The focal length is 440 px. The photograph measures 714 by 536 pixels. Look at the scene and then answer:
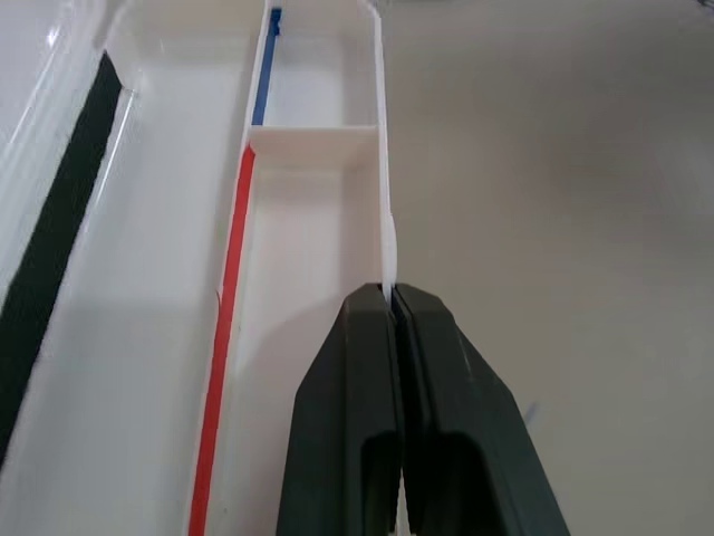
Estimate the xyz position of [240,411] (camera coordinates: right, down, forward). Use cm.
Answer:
(-2.6, 3.3, 10.1)

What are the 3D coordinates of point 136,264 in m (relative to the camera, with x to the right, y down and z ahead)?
(-0.060, -0.002, 0.121)

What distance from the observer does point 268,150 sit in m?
0.13

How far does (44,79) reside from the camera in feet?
0.40

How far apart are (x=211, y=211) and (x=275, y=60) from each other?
0.07 metres

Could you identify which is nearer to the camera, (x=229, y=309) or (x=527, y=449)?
(x=527, y=449)

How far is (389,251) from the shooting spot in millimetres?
111

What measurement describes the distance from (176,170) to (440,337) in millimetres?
103

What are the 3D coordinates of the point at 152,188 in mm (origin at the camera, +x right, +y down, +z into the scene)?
(-61, -25, 133)

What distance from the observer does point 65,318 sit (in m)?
0.11

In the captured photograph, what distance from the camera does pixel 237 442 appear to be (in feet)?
0.32

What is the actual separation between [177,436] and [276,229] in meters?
0.06

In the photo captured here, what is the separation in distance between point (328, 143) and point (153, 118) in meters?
0.06

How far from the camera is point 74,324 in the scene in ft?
0.37

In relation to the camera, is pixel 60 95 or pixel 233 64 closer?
pixel 60 95

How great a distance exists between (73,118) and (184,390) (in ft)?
0.30

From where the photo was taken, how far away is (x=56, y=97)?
12.7cm

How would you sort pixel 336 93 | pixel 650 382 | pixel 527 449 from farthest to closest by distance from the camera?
pixel 336 93 > pixel 650 382 > pixel 527 449

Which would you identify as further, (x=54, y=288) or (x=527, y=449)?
(x=54, y=288)

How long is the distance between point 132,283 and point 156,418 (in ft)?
0.12

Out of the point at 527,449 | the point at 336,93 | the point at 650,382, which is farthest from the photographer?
the point at 336,93

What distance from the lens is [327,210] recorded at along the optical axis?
13.0cm

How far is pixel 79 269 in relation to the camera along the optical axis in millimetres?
120
